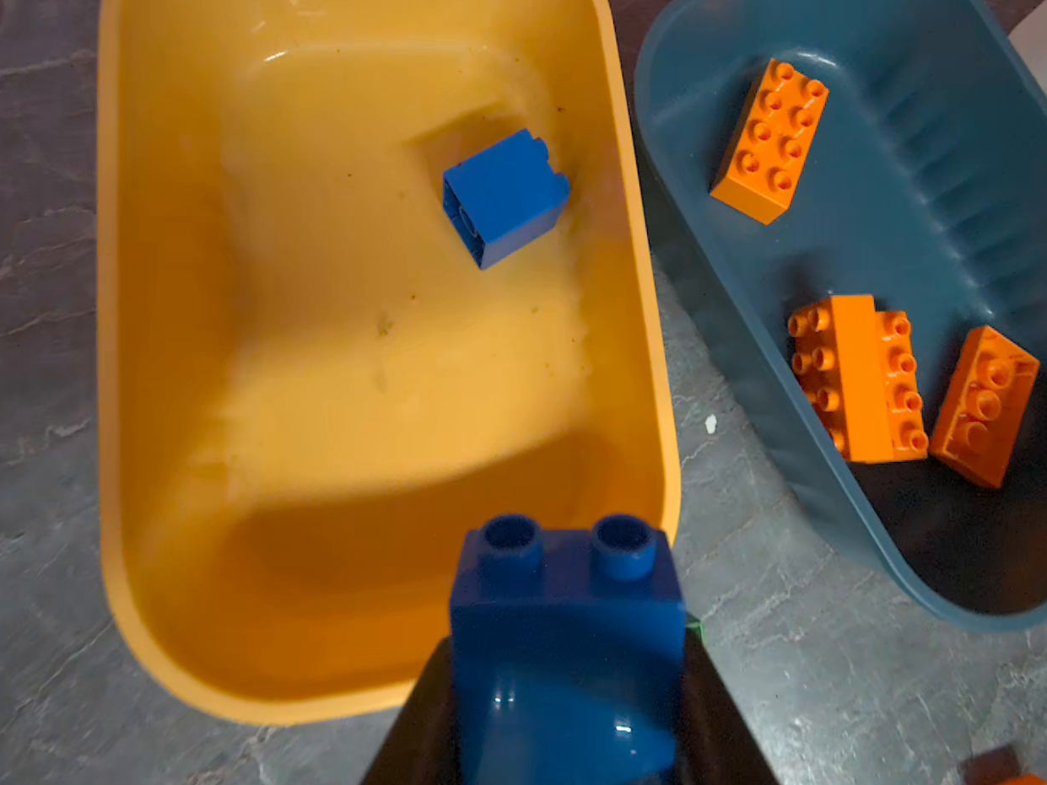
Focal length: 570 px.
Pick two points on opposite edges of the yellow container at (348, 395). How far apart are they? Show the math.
Real size ≈ 16.4 cm
Edge pixels: (99, 308), (654, 294)
Apparent size = √((654 - 99)² + (308 - 294)²) = 555 px
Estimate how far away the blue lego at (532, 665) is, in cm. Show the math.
Real size ≈ 3.1 cm
Edge pixels: (452, 664), (681, 669)
Apparent size = √((681 - 452)² + (669 - 664)²) = 229 px
Depth = focal length × real size / apparent size = 570 × 3.1 / 229 = 7.7 cm
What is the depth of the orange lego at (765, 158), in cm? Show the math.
Real size ≈ 6.7 cm
Edge pixels: (744, 213), (799, 72)
Apparent size = √((799 - 744)² + (213 - 72)²) = 151 px
Depth = focal length × real size / apparent size = 570 × 6.7 / 151 = 25.3 cm
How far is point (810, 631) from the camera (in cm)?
24.7
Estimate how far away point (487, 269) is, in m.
0.246
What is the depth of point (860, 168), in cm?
28.6
